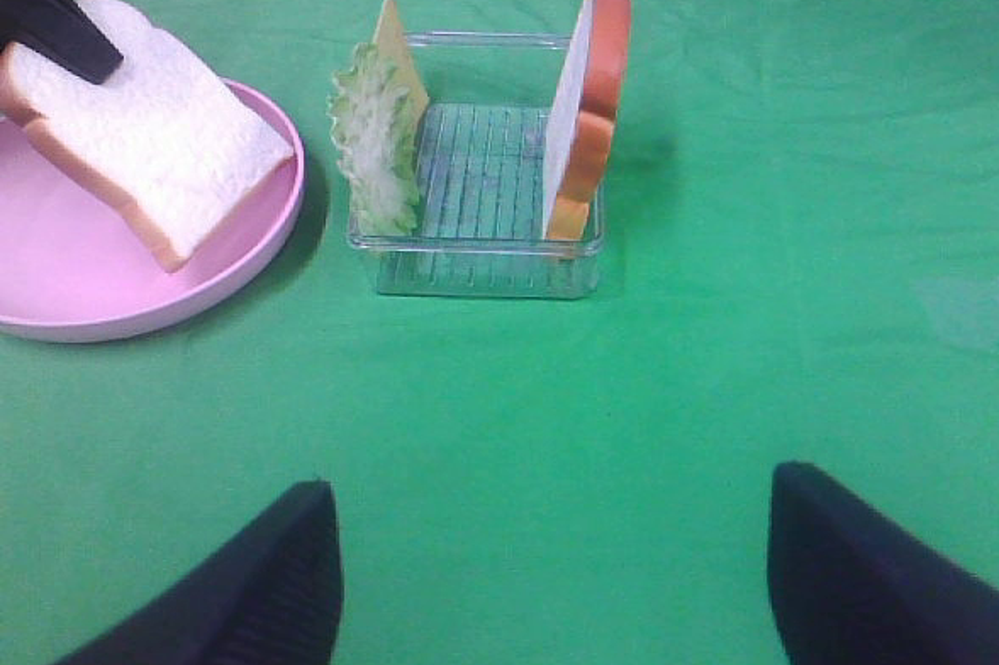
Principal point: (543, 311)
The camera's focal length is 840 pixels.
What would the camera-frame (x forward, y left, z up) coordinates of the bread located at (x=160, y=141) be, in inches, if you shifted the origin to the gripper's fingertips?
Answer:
(12.9, 7.9, 4.7)
